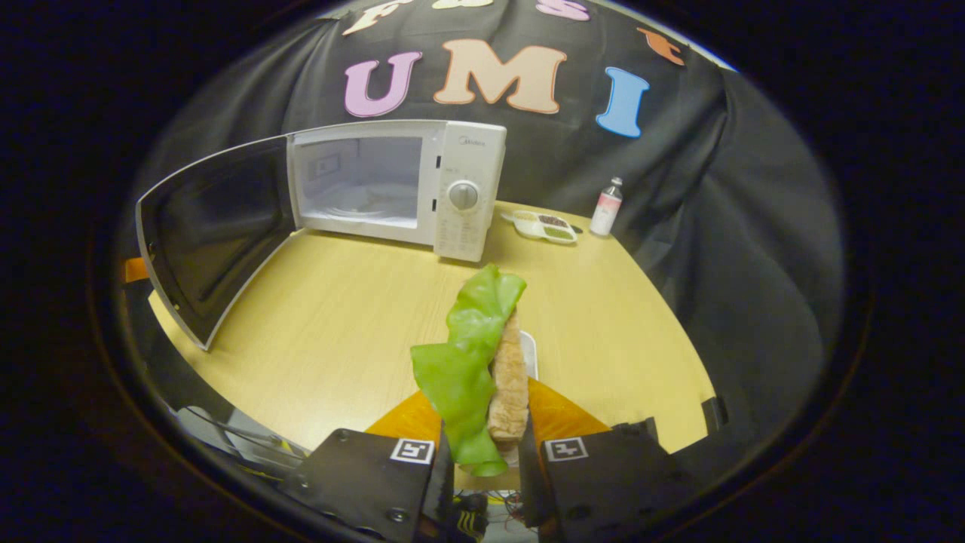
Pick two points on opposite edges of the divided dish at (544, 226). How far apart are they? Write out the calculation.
Physical size ~ 19.2 cm
Opposite edges: (504, 219), (577, 233)
Size in pixels = sqrt((577 - 504)**2 + (233 - 219)**2) = 74 px
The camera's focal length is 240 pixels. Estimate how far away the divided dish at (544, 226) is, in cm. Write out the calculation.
Distance from the camera = focal length * physical size / size in pixels = 240 * 19.2 / 74 = 62.3 cm
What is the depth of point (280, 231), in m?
0.34
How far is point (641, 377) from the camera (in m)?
0.25
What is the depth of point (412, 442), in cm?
6.3
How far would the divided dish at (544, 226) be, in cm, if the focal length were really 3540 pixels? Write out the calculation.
Distance from the camera = focal length * physical size / size in pixels = 3540 * 19.2 / 74 = 918.5 cm
